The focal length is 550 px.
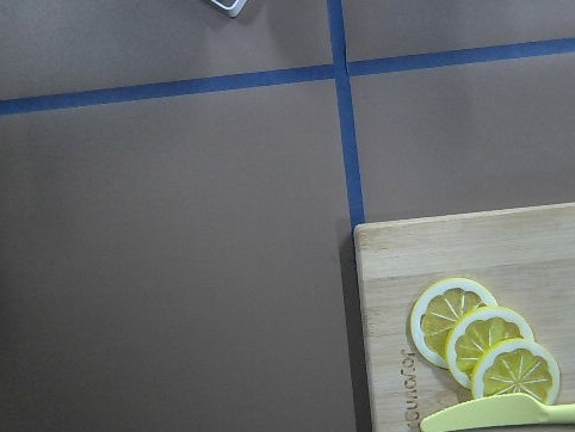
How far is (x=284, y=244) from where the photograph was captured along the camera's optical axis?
15.07 inches

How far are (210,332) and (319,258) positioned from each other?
90mm

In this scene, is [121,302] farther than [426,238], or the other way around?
[121,302]

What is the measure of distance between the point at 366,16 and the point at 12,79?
0.248 metres

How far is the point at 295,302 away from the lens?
1.252 feet

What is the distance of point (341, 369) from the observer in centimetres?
37.9

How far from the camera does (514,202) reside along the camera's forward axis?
373mm

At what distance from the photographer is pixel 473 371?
352mm

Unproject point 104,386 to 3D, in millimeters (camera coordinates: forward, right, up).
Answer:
(389, -126, -117)

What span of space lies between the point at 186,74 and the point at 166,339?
0.600 ft

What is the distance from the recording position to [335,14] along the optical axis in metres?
0.382

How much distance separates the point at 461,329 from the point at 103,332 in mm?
241

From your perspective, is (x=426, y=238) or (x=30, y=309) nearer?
(x=426, y=238)

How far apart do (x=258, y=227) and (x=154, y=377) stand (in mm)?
126

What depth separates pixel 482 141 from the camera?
14.75 inches

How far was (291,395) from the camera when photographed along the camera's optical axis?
38.1 cm

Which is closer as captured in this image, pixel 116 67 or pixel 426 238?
pixel 426 238

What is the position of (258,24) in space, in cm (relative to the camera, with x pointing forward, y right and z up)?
(38.5, -2.0, 13.2)

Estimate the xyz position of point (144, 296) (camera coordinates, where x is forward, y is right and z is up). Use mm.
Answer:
(388, -98, -55)

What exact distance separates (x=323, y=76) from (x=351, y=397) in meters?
0.222

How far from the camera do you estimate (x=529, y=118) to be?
14.68 inches
